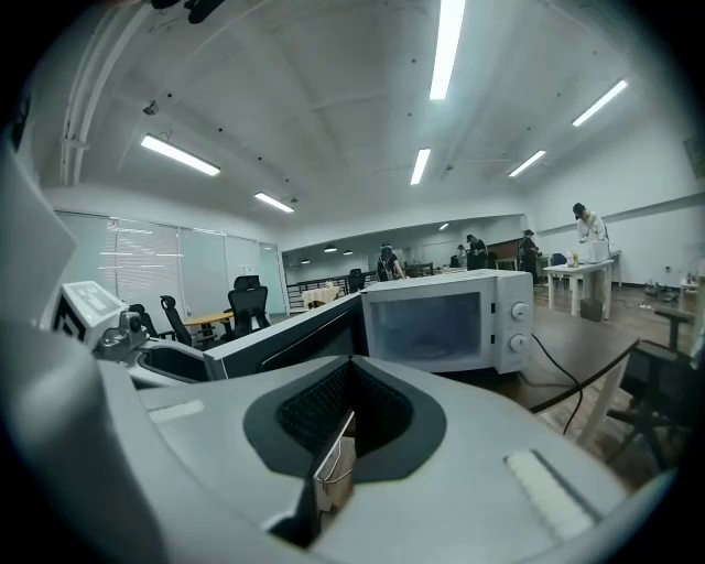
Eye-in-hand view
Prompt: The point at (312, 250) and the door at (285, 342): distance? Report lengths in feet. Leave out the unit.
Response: 19.4

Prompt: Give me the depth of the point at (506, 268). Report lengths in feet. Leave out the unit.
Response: 14.2

